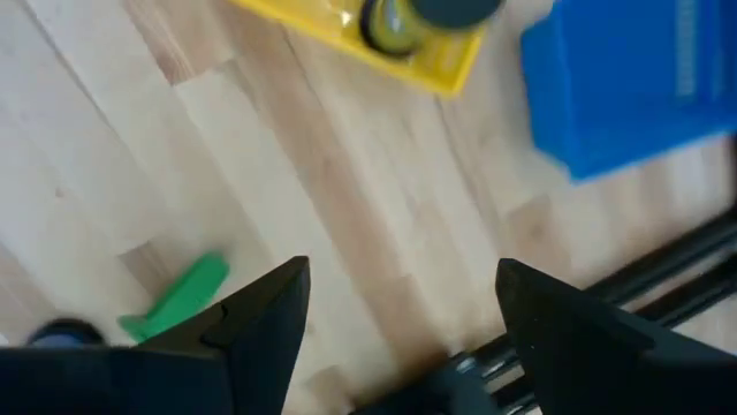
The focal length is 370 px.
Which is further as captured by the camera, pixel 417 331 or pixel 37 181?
pixel 417 331

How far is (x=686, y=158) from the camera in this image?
0.331m

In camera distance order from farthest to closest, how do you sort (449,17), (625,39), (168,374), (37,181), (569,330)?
(625,39)
(37,181)
(449,17)
(569,330)
(168,374)

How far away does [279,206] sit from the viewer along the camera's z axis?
0.864ft

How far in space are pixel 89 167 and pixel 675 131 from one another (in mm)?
400

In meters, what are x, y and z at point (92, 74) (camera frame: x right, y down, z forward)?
(-0.165, -0.081, 0.220)

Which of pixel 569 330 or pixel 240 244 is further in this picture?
pixel 240 244

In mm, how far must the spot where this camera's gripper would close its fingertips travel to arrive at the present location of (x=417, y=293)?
204

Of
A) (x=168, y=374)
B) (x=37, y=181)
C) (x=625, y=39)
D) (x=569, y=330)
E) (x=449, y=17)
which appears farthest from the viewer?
(x=625, y=39)

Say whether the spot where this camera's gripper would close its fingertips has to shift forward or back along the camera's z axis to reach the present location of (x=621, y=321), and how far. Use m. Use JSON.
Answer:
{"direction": "back", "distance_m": 0.041}

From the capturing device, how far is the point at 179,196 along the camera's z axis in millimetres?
247

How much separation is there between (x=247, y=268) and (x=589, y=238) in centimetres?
28.9

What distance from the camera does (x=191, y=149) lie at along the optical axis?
242 mm

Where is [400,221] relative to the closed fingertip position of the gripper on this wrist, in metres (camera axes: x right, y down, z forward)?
(0.012, -0.011, 0.177)

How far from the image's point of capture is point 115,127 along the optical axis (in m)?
0.229

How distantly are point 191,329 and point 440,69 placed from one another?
215 mm

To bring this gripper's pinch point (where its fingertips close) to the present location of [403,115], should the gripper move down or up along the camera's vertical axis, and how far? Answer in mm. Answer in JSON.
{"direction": "up", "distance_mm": 87}

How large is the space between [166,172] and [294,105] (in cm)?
9.4

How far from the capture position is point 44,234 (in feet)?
0.771

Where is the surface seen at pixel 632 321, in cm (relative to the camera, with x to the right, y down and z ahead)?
(4.8, 2.0, 6.8)

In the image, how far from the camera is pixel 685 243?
0.343 metres

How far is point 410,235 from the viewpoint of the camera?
0.954 ft

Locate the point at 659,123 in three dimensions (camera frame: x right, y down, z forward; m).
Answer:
(0.226, -0.069, 0.291)

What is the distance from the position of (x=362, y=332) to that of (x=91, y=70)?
0.835 feet

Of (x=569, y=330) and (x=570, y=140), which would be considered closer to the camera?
(x=569, y=330)

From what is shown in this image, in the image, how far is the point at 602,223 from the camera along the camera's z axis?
0.329m

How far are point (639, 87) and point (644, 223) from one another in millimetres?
122
